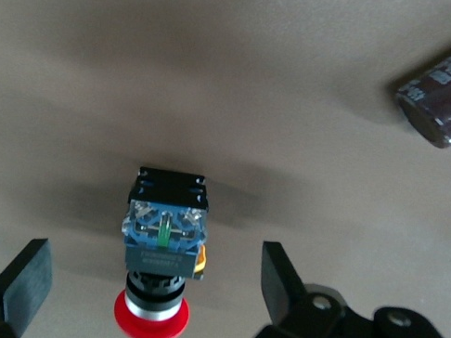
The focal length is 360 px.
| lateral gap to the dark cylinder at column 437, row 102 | 10.9 cm to the right |
